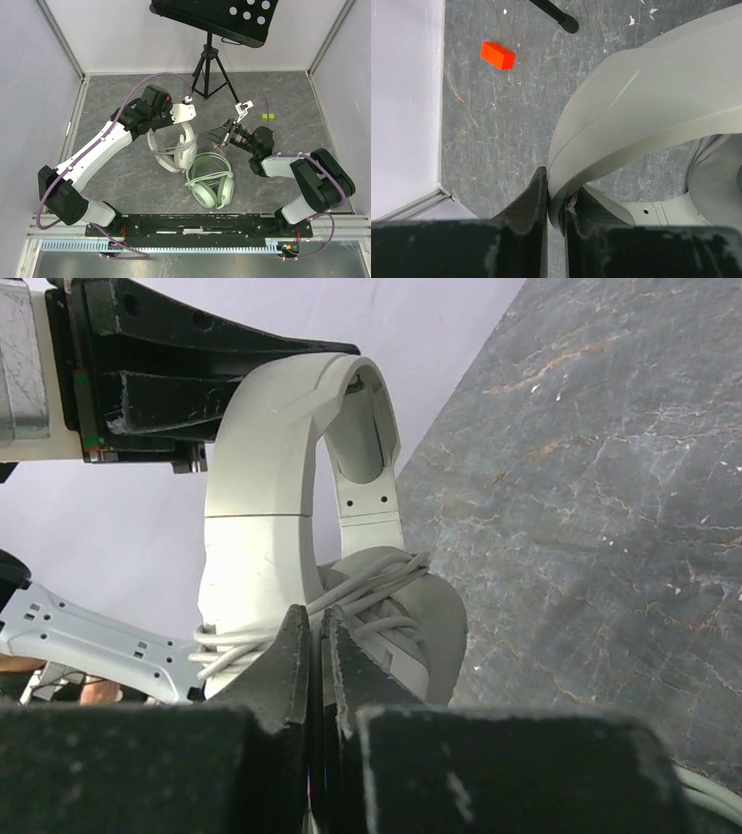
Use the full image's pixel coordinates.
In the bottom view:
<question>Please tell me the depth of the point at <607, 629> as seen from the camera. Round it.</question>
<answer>Approx. 32 centimetres</answer>
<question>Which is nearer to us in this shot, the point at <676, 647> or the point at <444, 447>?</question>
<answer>The point at <676, 647></answer>
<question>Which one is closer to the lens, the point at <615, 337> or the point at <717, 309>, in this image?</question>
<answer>The point at <717, 309></answer>
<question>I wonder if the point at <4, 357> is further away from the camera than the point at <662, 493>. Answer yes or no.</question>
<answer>No</answer>
